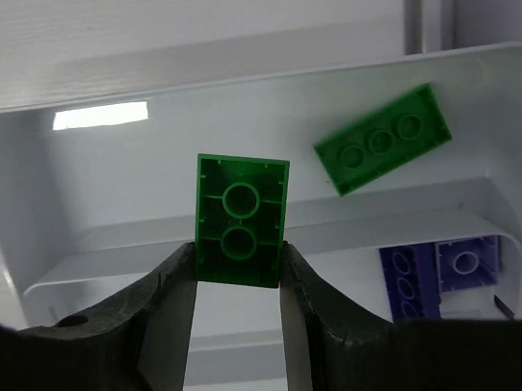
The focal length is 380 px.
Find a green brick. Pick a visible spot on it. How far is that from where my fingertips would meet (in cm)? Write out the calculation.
Where the fingertips would meet: at (237, 252), depth ≈ 14.9 cm
Green brick: at (240, 190), depth ≈ 14.6 cm
Forward = object depth − fingertip depth = 14.6 − 14.9 = -0.3 cm
Right of the fingertips ≈ 0.1 cm
Down from the fingertips ≈ -2.4 cm
Straight-line distance = √(forward² + right² + down²) = √((-0.3)² + 0.1² + (-2.4)²) = 2.4 cm
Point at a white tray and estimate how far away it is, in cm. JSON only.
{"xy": [91, 206], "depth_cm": 22.6}
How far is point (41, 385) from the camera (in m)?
0.046
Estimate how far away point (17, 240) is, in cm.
20.4
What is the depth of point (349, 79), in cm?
19.4
